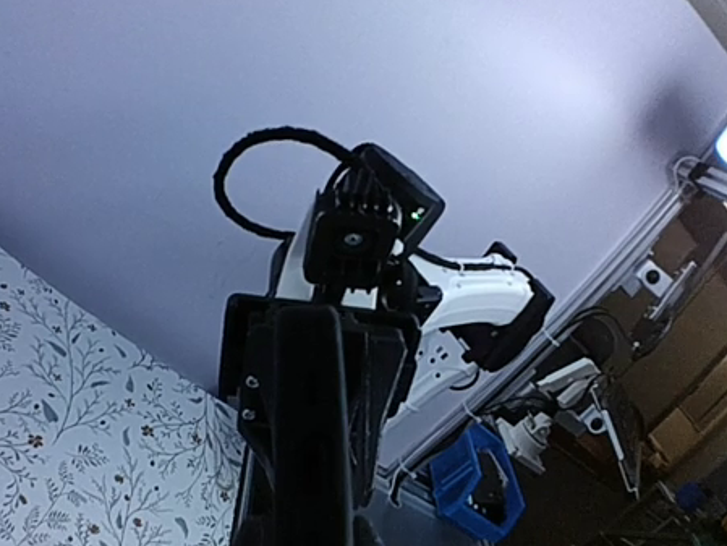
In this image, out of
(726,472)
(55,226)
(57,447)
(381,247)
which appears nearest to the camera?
(381,247)

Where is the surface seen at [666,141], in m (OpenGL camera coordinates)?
(0.474, 0.197, -0.757)

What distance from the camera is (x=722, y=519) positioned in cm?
249.2

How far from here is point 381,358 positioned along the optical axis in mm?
259

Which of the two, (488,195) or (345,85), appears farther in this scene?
(488,195)

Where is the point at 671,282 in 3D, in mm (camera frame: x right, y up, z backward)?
(483, -17, -778)

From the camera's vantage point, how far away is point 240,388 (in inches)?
10.54

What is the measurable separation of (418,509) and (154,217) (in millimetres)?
673

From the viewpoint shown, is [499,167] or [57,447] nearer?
[57,447]

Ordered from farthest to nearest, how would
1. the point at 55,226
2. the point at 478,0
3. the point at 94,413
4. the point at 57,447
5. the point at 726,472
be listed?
the point at 726,472 > the point at 55,226 > the point at 478,0 > the point at 94,413 > the point at 57,447

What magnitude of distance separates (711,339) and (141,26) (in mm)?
4887

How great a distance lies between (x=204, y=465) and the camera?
67.1cm

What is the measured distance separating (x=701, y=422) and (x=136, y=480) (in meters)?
5.238

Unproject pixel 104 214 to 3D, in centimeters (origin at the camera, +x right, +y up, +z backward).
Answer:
(-36.9, 8.3, -72.6)

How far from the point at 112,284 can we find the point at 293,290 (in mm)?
569

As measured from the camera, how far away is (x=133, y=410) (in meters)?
0.654

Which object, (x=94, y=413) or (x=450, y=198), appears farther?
(x=450, y=198)

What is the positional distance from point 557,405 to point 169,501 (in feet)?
2.152

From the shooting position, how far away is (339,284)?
264mm

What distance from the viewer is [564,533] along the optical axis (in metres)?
3.357

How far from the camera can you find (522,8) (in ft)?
2.195

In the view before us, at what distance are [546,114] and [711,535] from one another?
3.027 meters

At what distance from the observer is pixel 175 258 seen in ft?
2.501
